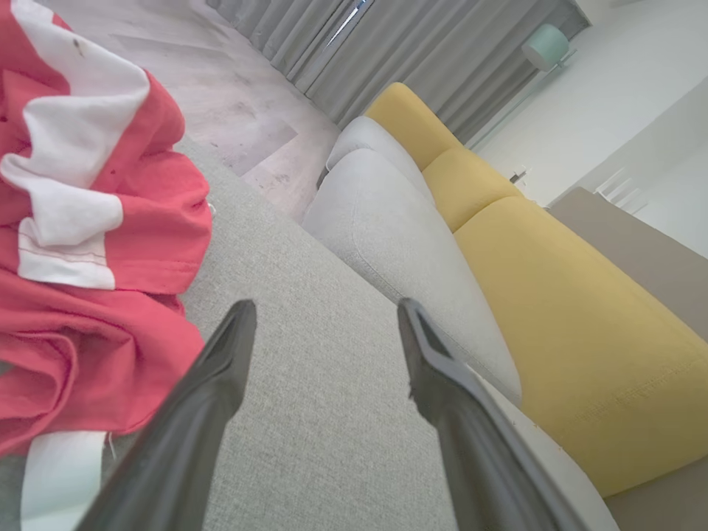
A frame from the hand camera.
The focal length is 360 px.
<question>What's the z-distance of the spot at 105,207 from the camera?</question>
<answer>~149 millimeters</answer>
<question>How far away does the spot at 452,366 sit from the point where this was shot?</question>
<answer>~91 millimeters</answer>
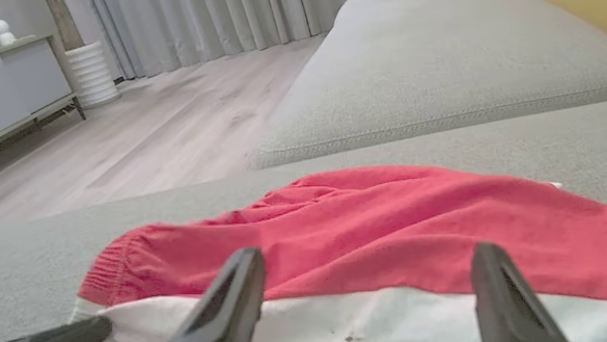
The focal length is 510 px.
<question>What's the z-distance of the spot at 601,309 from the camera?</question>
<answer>~183 millimeters</answer>
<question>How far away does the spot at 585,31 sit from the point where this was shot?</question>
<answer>~755 millimeters</answer>
